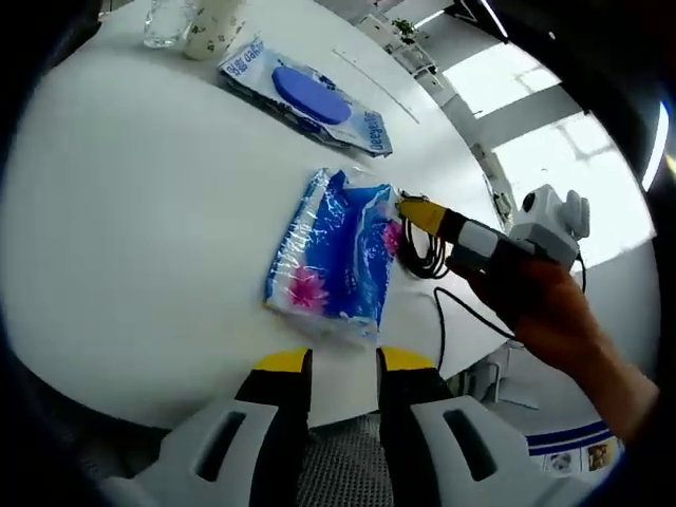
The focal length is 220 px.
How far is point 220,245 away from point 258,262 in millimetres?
27

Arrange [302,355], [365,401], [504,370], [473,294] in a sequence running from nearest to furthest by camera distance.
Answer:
[302,355] < [365,401] < [473,294] < [504,370]

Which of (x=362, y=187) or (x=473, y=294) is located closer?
(x=362, y=187)

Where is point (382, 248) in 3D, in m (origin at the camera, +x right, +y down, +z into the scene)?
(0.032, -0.003, 0.185)

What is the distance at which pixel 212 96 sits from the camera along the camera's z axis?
131 millimetres

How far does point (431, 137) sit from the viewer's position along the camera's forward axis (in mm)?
511

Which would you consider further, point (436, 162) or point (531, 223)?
point (436, 162)

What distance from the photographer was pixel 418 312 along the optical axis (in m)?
0.238

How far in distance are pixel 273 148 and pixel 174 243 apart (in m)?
0.109

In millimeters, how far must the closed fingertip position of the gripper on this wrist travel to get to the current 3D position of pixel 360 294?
33

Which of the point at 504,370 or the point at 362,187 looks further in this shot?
the point at 504,370

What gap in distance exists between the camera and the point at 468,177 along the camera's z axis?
0.713 m

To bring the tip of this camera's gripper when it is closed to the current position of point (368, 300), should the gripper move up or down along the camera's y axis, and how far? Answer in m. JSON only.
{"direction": "up", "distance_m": 0.019}

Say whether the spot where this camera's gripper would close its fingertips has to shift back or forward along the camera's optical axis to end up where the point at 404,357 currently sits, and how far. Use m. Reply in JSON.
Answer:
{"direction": "back", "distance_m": 0.034}

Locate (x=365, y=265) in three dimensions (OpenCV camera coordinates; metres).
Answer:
(0.015, 0.009, 0.154)

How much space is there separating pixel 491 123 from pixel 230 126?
3.318 meters

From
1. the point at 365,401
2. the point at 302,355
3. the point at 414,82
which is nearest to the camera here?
the point at 302,355

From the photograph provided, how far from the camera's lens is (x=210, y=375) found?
93 mm

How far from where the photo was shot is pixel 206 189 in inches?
4.67

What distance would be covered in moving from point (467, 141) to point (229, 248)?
5.964ft

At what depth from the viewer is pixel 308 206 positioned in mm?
164

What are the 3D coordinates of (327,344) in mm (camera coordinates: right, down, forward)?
(-12, 66, 150)

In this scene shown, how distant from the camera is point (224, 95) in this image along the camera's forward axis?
13.9 centimetres

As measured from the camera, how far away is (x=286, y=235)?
0.493 ft

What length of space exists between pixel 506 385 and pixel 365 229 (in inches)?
75.68

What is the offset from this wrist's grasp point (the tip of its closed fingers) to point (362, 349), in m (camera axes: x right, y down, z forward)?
(0.017, 0.029, 0.046)

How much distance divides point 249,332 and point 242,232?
6.1 cm
